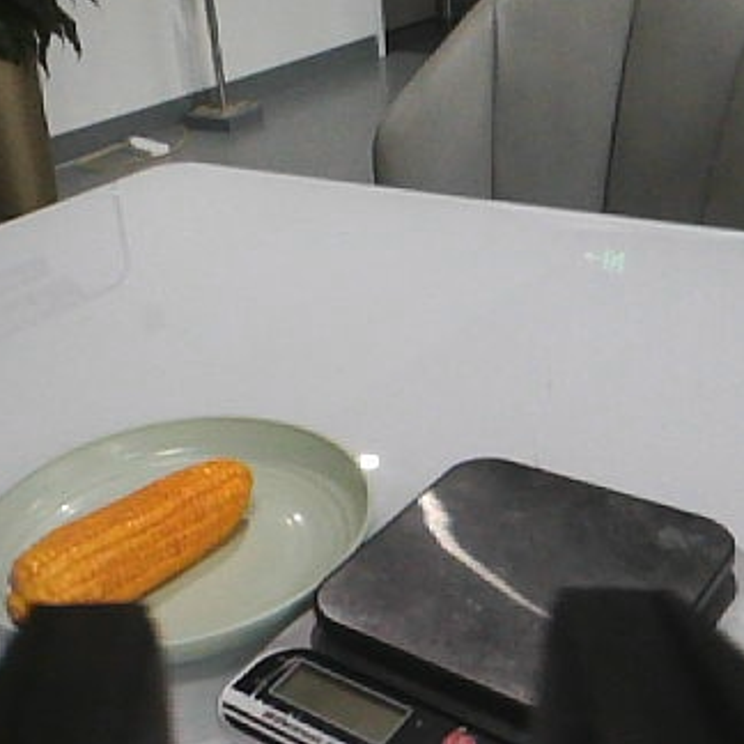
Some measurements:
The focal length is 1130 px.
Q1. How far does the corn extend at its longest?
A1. Approx. 128 millimetres.

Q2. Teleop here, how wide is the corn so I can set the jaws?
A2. Approx. 43 millimetres.

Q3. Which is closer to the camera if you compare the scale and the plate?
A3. The scale.

